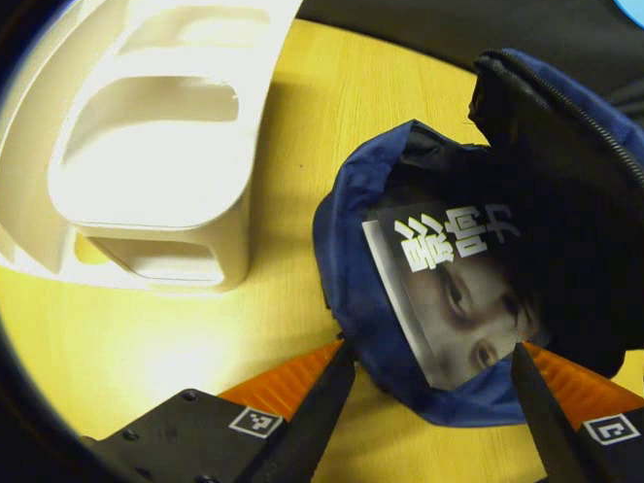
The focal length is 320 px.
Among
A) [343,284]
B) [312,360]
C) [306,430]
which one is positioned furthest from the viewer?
[343,284]

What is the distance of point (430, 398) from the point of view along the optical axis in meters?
0.21

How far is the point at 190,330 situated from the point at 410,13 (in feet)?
1.75

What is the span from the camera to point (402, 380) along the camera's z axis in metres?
0.21

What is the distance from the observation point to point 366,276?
0.764 ft

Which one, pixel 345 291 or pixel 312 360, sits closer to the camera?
pixel 312 360

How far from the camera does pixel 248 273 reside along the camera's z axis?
25.7 cm

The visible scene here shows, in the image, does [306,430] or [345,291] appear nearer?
[306,430]

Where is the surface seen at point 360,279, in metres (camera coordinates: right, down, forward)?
(0.028, 0.032, 0.232)

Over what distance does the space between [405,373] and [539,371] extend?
12.9 centimetres

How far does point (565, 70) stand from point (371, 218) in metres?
0.44

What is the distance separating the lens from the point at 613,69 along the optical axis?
0.24m

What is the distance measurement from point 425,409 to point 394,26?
56.9cm

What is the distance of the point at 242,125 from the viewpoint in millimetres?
135

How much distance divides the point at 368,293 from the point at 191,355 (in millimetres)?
160

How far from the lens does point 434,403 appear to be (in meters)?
0.21

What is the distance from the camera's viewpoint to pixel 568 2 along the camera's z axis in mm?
215

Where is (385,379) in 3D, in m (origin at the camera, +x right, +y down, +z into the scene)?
(0.038, 0.117, 0.210)

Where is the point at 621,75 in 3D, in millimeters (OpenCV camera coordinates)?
(419, -300, 238)

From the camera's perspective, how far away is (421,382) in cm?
21.3

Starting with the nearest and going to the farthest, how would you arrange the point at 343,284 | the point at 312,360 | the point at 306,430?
the point at 306,430 < the point at 312,360 < the point at 343,284

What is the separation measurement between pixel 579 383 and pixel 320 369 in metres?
0.11
